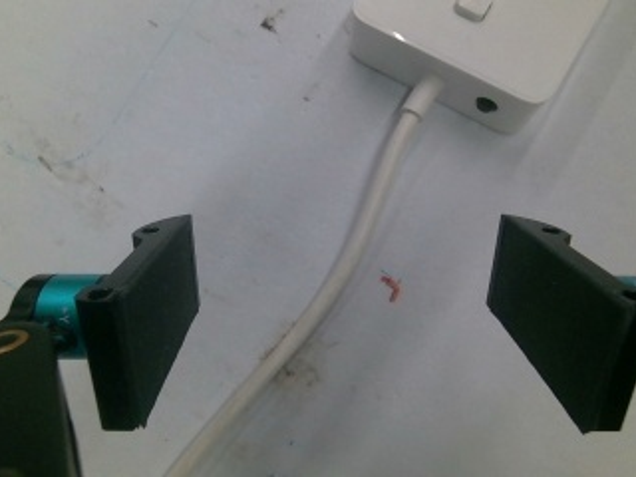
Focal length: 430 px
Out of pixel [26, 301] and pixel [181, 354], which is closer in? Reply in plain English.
It looks like pixel [26, 301] is nearer.
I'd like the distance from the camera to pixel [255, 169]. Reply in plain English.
194 millimeters or so.
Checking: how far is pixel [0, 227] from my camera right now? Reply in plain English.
About 198 millimeters from the camera.
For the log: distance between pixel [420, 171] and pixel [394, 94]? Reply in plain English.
My estimate is 38 millimeters.
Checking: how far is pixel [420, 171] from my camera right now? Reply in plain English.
About 189 millimeters from the camera.
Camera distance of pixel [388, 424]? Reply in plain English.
Somewhere near 173 millimeters.
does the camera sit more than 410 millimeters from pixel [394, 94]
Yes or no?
no
